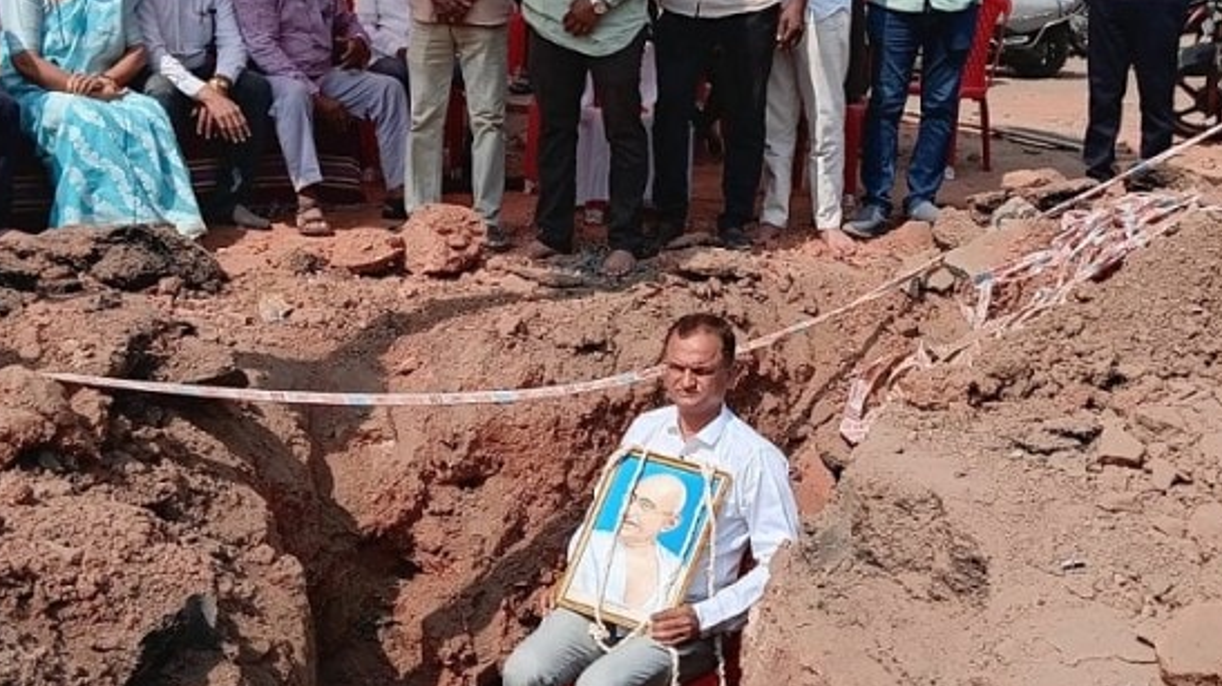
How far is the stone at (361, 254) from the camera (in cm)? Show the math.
Endpoints: (327, 251), (405, 251)
Actual size: about 28.5 cm
Size in the image = 405 - 327 = 78 px
Focal length: about 1600 px
Depth = focal length * actual size / size in the image = 1600 * 28.5 / 78 = 584.6 cm
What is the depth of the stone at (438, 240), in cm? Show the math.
Endpoints: (401, 239), (485, 239)
Actual size: about 30.5 cm
Size in the image = 485 - 401 = 84 px
Depth = focal length * actual size / size in the image = 1600 * 30.5 / 84 = 581.0 cm
